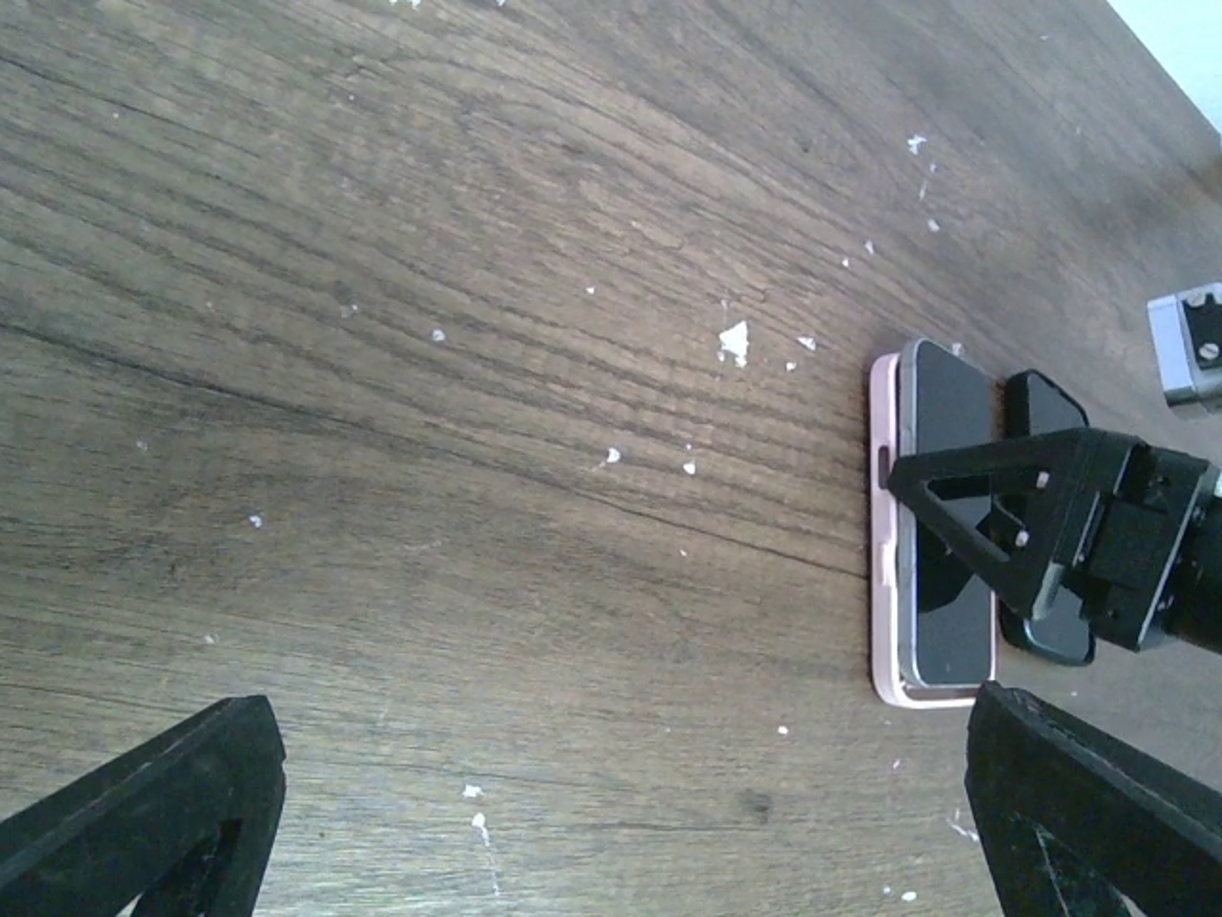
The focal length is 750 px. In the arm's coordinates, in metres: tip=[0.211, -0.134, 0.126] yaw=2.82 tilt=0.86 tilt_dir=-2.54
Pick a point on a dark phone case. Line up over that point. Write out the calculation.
Dark phone case: at (1062, 639)
Spot straight below the gripper: (357, 683)
Error right in the image ~ 0.348 m
Error up in the image ~ 0.004 m
Image right, in the arm's axes = (cos(yaw), sin(yaw)) = (cos(2.82), sin(2.82)) = (-0.949, 0.316)
Image up, in the arm's axes = (-sin(yaw), cos(yaw)) = (-0.316, -0.949)
Move = error right * image right + error up * image up = 0.348 * (-0.949, 0.316) + 0.004 * (-0.316, -0.949) = (-0.332, 0.106) m
Goal = tip + move = (0.211, -0.134) + (-0.332, 0.106) = (-0.121, -0.028) m
Length of the move = sqrt((-0.332)**2 + 0.106**2) = 0.349 m
Lined up to begin with (within 0.02 m)? 0.349 >= 0.02, so no
